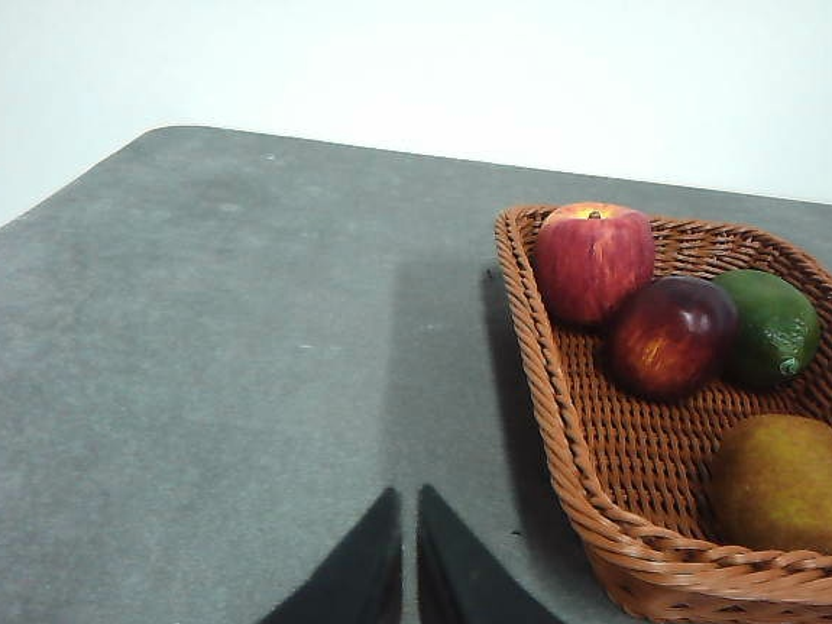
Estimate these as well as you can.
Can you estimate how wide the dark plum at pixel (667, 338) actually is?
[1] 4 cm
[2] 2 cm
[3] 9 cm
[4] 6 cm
4
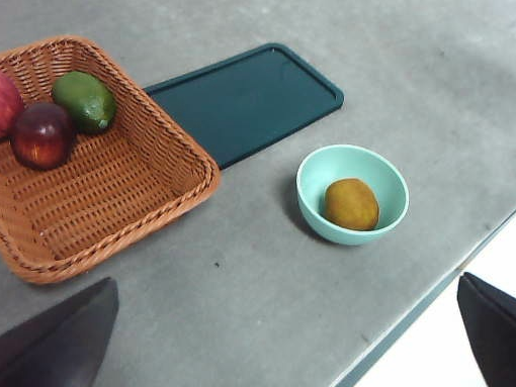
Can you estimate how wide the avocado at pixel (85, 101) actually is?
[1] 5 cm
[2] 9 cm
1
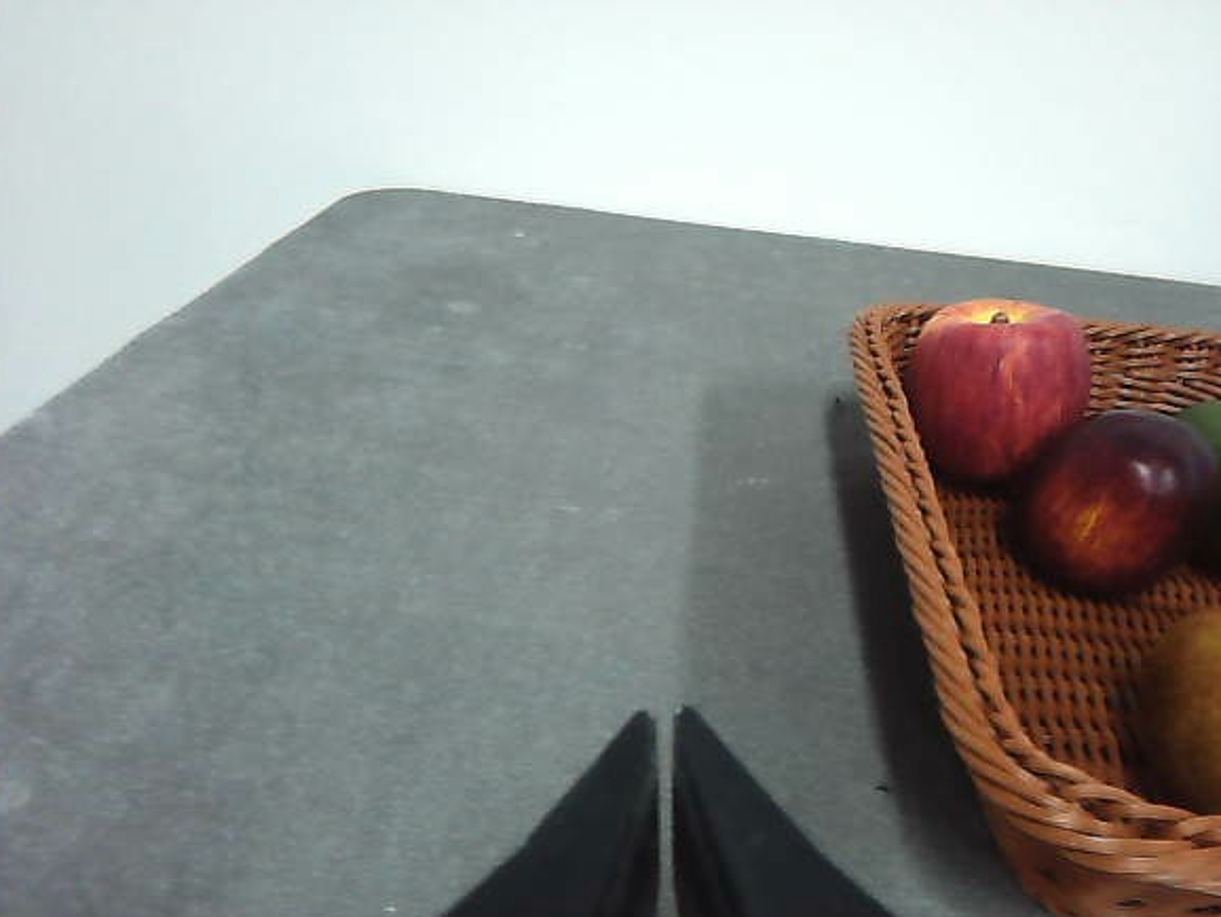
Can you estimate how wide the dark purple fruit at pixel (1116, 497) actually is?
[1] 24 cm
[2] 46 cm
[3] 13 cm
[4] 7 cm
4
